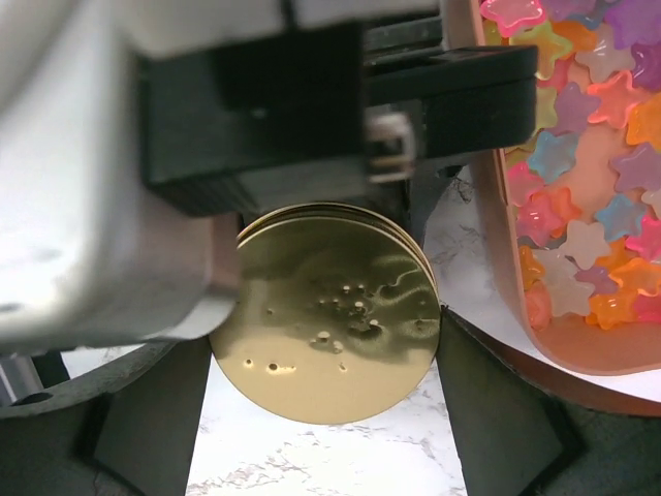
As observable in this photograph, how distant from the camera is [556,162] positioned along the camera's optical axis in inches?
6.52

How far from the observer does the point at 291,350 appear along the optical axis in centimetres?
14.3

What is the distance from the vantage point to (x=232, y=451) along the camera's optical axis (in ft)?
0.834

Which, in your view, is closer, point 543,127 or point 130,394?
point 130,394

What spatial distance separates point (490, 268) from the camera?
197mm

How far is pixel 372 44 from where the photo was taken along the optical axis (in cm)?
7.7

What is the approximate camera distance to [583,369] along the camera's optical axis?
164mm

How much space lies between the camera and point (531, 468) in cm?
7.4

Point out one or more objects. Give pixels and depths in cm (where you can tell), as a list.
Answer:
- oval peach-tan tray [537,342]
- candies [594,176]: 16.9 cm

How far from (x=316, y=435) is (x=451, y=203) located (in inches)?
6.27

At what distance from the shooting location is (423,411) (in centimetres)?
23.2

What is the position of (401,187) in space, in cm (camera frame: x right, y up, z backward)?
(2.4, 2.0, -13.3)

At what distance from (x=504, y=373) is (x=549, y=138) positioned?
0.384 ft

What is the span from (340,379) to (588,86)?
145 mm

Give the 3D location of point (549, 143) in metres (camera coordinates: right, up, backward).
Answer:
(0.089, 0.043, -0.162)

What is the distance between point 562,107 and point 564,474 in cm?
13.9

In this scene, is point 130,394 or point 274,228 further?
point 274,228

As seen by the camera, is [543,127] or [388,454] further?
[388,454]
